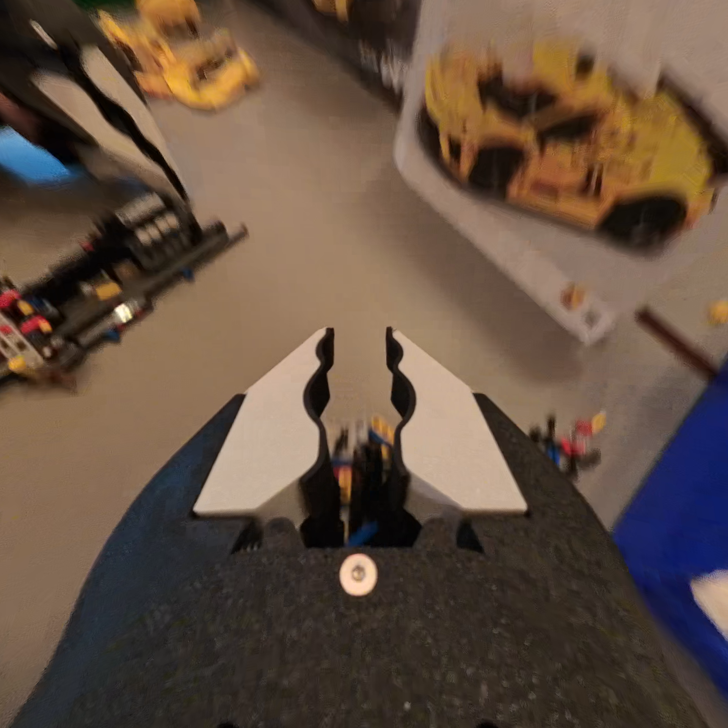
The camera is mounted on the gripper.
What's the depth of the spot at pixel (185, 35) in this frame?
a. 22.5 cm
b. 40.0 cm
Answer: b
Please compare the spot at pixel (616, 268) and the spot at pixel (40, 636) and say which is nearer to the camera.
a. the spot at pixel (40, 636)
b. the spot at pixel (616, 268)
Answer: a
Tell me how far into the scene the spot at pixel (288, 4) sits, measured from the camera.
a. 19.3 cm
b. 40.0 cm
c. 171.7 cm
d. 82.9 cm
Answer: b
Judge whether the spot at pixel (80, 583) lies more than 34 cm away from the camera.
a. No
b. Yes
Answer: a
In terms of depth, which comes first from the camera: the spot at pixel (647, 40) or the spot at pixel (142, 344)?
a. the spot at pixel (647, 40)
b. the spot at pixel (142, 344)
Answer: a
